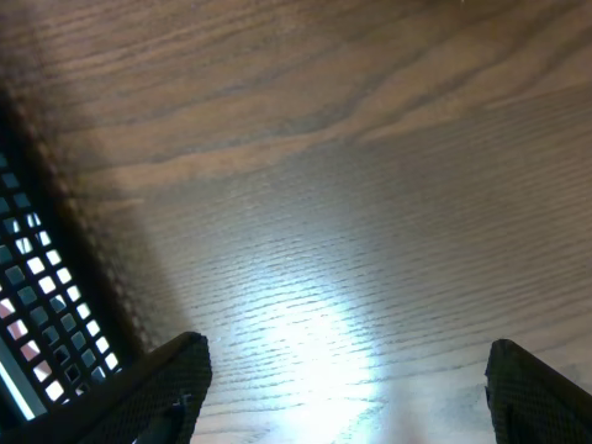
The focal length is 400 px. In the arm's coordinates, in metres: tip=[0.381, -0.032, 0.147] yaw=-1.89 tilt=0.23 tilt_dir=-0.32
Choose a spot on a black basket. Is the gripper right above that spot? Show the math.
Black basket: pixel (32, 289)
Going straight down, the gripper lands at: (346, 224)
Offset right in the image: about -0.170 m
Offset up in the image: about -0.028 m
Image right, in the arm's axes = (cos(yaw), sin(yaw)) = (cos(-1.89), sin(-1.89)) = (-0.314, -0.949)
Image up, in the arm's axes = (-sin(yaw), cos(yaw)) = (0.949, -0.314)
Move = offset right * image right + offset up * image up = -0.170 * (-0.314, -0.949) + (-0.028) * (0.949, -0.314) = (0.027, 0.170) m
New position = tip + move = (0.381, -0.032) + (0.027, 0.170) = (0.408, 0.138) m
Distance to move = sqrt(0.027^2 + 0.170^2) = 0.172 m
Lined up (within 0.02 m)? 0.172 >= 0.02, so no
